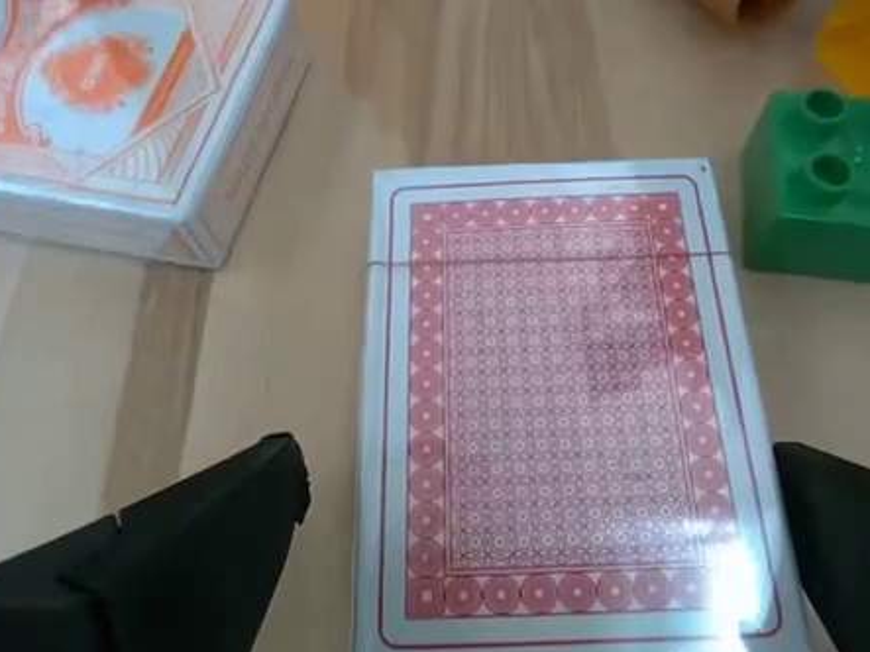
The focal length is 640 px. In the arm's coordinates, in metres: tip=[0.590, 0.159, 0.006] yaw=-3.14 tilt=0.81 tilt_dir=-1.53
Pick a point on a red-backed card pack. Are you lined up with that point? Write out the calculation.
Red-backed card pack: pixel (560, 415)
Where the gripper would land if lowered vertically: (540, 465)
Error right in the picture ≈ 0.004 m
Error up in the picture ≈ 0.008 m
Picture right, in the arm's axes = (cos(yaw), sin(yaw)) = (cos(-3.14), sin(-3.14)) = (-1.000, -0.002)
Picture up, in the arm's axes = (-sin(yaw), cos(yaw)) = (0.002, -1.000)
Move = error right * picture right + error up * picture up = 0.004 * (-1.000, -0.002) + 0.008 * (0.002, -1.000) = (-0.004, -0.008) m
Goal = tip + move = (0.590, 0.159) + (-0.004, -0.008) = (0.586, 0.151) m
Distance to move = sqrt((-0.004)^2 + (-0.008)^2) = 0.009 m
Lined up (within 0.02 m)? 0.009 < 0.02, so yes
